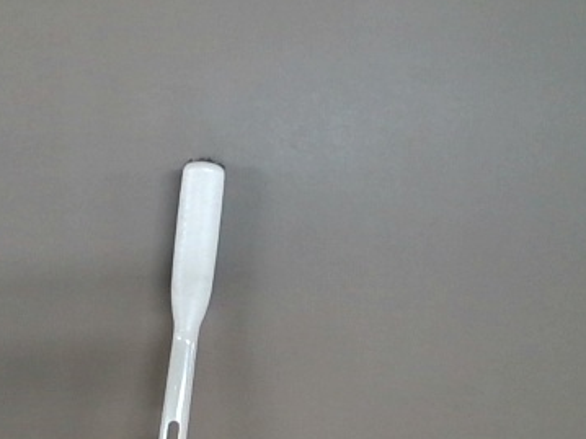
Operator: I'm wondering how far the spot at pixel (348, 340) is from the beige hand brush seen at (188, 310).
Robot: Estimated: 16.8 cm.
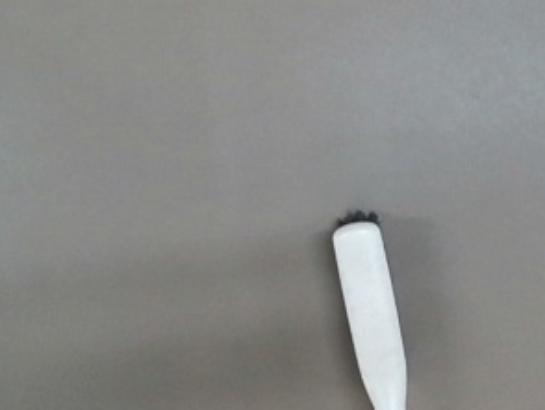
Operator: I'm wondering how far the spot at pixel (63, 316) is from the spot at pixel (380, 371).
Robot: Estimated: 27.9 cm.
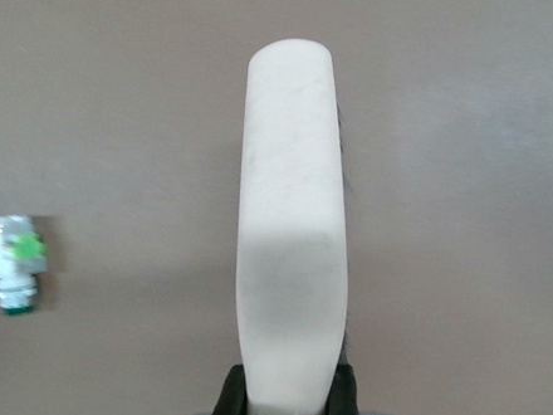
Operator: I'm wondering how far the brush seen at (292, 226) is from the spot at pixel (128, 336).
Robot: Estimated: 32.6 cm.
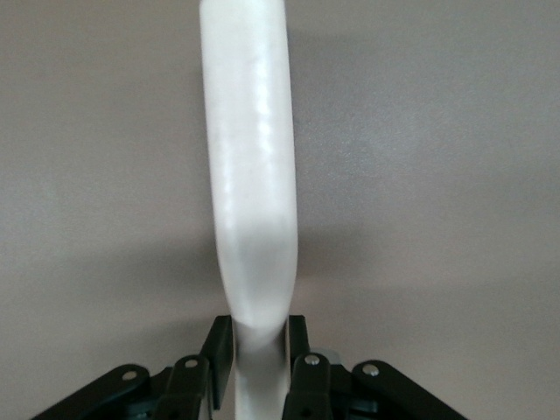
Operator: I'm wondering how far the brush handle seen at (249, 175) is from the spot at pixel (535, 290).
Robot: Estimated: 17.3 cm.
